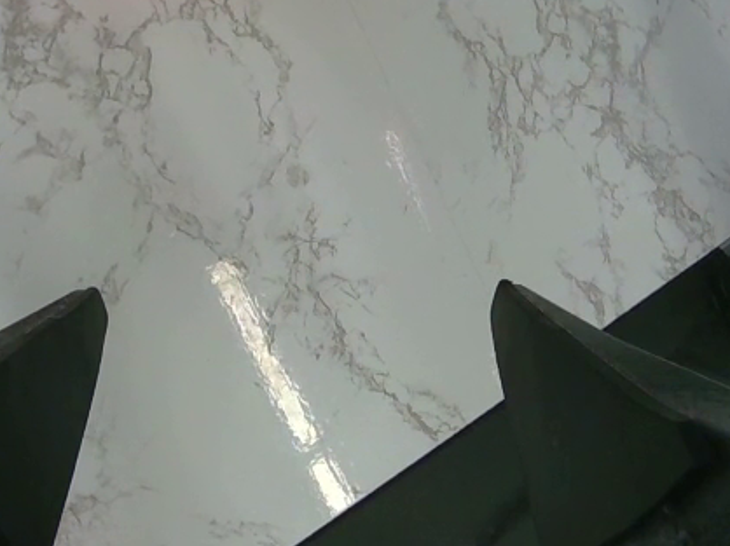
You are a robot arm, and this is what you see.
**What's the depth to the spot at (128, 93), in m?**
approximately 0.33m

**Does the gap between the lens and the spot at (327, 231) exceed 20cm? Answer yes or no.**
yes

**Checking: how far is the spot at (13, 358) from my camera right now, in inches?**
approximately 4in

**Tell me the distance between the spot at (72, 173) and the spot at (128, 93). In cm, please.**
approximately 5cm

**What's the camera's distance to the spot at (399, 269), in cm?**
approximately 39cm

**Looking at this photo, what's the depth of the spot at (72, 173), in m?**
approximately 0.31m

